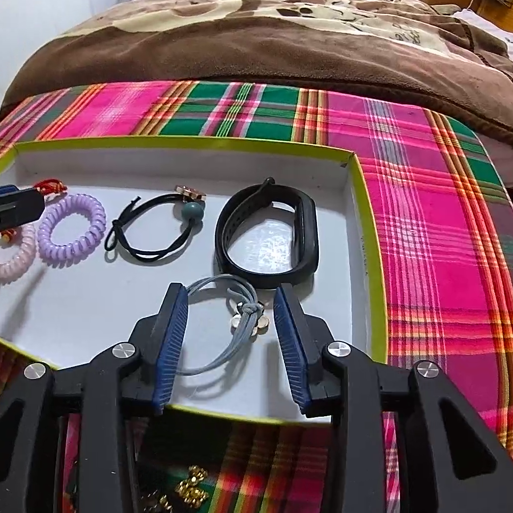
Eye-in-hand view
Q: is the black wristband at <253, 198> over 31 millimetres wide
A: Yes
Q: Let me know the depth of the teal bead at <190, 209>. Give it in millimetres.
A: 176 millimetres
Q: Which one is more distant from the lens: the brown blanket at <395, 52> or the plaid cloth at <466, 307>?
A: The brown blanket
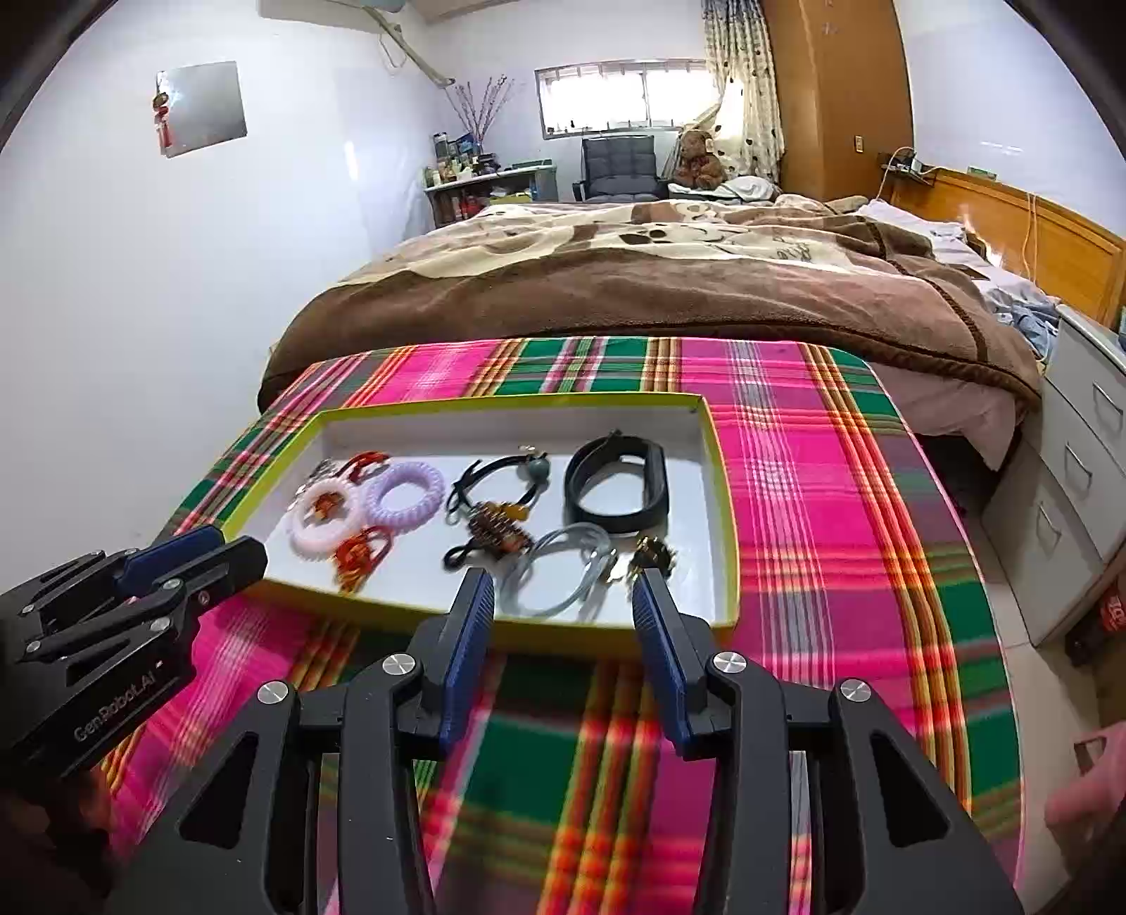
Q: Let me know the depth of the cloth at <858, 573>. Give it in millimetres.
A: 172 millimetres
Q: Which one is more distant from the lens: the black wristband at <599, 452> or the tray at <408, 589>?
A: The black wristband
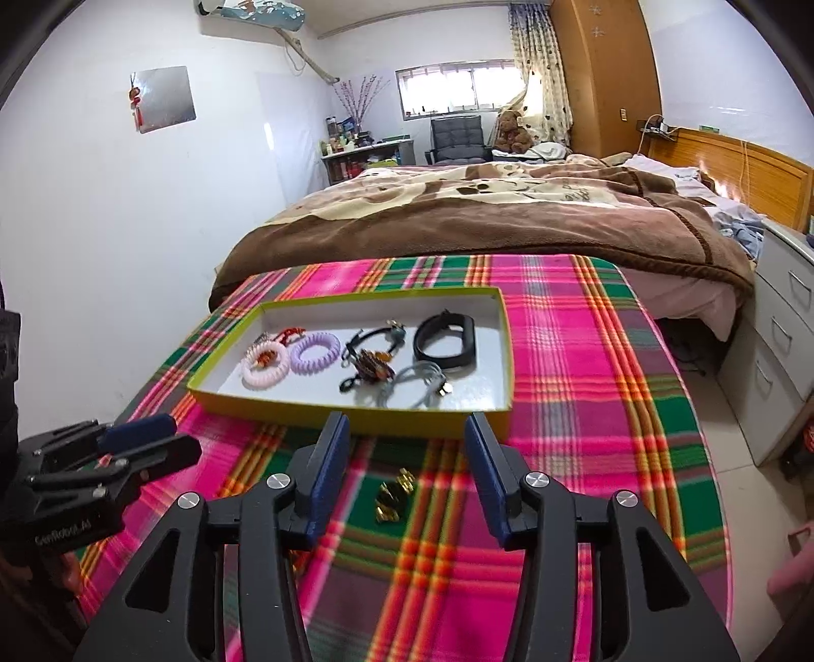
Q: Let me know the depth of the brown blanket at <626, 217>. Give it in millimetres.
A: 645 millimetres
Q: Which one is more distant from the lens: the black wristband at <431, 327> or the cloth at <603, 417>?
A: The black wristband
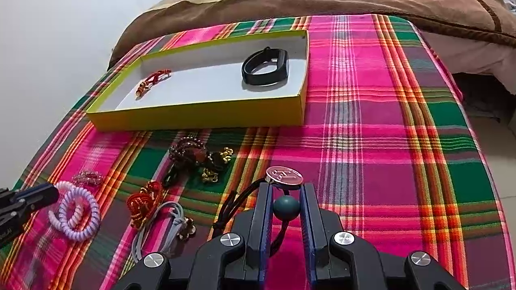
Q: Let me know the depth of the green bead at <286, 208>. Give it in millimetres.
A: 108 millimetres
